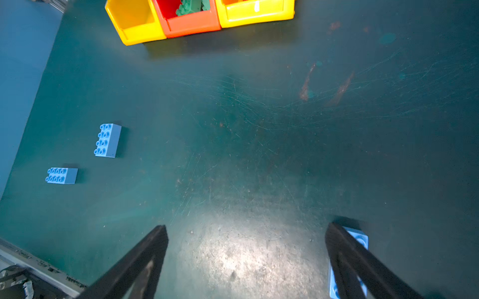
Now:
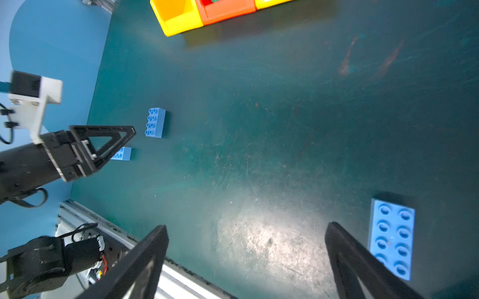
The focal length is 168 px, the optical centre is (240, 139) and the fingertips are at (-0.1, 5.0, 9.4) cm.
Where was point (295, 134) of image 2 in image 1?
[259, 157]
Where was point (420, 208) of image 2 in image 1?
[372, 234]
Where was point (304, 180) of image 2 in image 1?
[268, 205]
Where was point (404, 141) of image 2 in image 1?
[357, 167]
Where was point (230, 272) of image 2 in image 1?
out of view
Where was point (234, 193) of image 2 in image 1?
[195, 221]
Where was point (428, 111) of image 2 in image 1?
[376, 138]
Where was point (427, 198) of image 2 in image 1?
[379, 223]
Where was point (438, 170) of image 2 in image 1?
[386, 195]
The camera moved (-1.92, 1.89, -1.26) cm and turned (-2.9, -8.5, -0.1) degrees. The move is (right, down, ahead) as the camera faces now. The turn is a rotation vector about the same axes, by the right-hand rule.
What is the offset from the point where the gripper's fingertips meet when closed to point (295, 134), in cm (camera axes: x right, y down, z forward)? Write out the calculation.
Match in image 1: (259, 157)
Lens distortion: small, but non-square pixels can throw off triangulation
Estimated depth ≈ 25.0 cm
Right of the camera = (x - centre x) * depth / focal length = (295 - 240) * 25.0 / 168 = 8.2 cm
Down from the camera = (y - centre y) * depth / focal length = (134 - 139) * 25.0 / 168 = -0.7 cm
Offset = (right, down, depth) - fingertips = (8.2, -0.7, 25.0) - (-0.1, 5.0, 9.4) = (8.3, -5.7, 15.6) cm
Is that point where the fingertips would close? no
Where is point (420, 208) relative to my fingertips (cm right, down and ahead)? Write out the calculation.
Match in image 1: (372, 234)
Lens distortion: small, but non-square pixels can throw off triangulation
Estimated depth ≈ 17.8 cm
Right of the camera ≈ 19.1 cm
Down from the camera ≈ 7.0 cm
Offset = (right, down, depth) - fingertips = (19.1, 7.0, 17.8) - (-0.1, 5.0, 9.4) = (19.2, 2.0, 8.4) cm
Is that point where the fingertips would close? no
